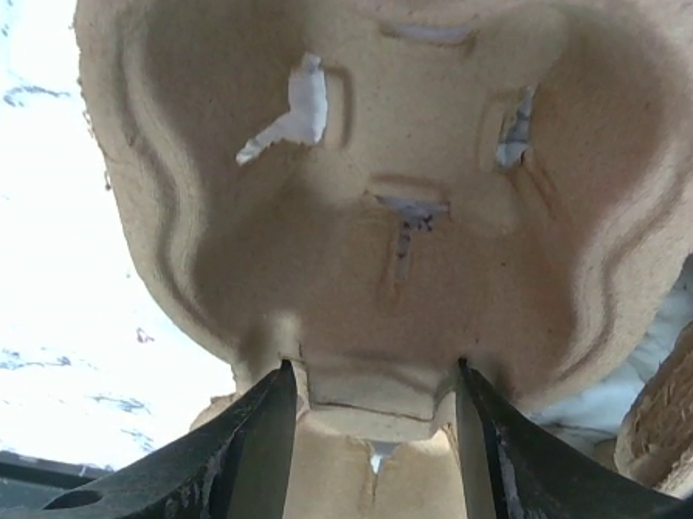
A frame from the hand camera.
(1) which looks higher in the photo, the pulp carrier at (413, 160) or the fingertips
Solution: The pulp carrier at (413, 160)
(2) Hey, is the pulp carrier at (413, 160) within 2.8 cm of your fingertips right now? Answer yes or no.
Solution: No
